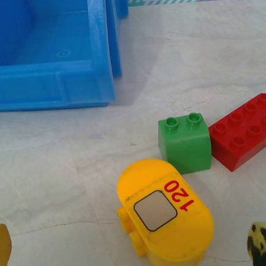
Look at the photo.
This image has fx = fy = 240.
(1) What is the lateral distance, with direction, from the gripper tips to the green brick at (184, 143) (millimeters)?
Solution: 38 millimeters right.
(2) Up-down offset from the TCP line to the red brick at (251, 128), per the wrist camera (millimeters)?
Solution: 8 millimeters up.
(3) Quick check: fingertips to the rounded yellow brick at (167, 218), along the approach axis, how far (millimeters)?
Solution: ~29 millimeters.
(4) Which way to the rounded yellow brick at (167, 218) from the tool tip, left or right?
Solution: Right.
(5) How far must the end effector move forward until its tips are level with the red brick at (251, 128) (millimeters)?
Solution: ~90 millimeters.
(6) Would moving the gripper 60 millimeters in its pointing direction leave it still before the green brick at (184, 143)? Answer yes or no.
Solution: Yes.
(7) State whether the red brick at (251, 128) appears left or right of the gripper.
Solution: Right.
